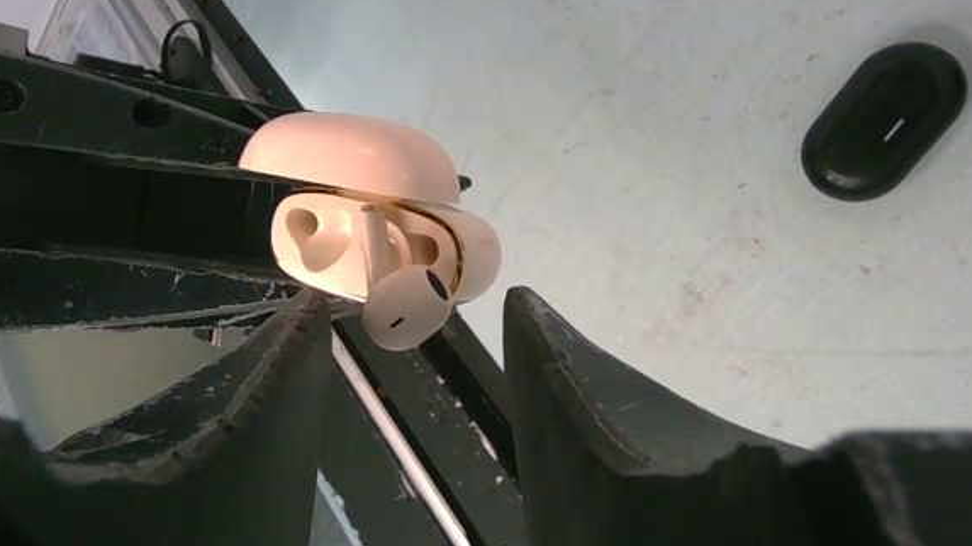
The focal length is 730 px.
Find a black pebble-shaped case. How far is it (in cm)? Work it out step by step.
Location: (882, 121)
Opposite edges: (843, 86), (924, 156)
Size in pixels = sqrt((924 - 843)^2 + (156 - 86)^2) = 107 px
Actual size ≈ 3.9 cm
Depth = focal length * actual size / size in pixels = 730 * 3.9 / 107 = 26.6 cm
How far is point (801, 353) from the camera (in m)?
0.313
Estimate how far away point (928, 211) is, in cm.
28.7
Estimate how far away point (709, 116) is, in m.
0.341
